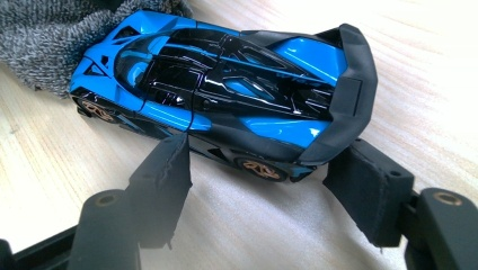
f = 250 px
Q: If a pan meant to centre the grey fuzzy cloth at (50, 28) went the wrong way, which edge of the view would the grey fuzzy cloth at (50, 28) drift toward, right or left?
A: left
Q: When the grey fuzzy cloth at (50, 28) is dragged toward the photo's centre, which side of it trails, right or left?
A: left
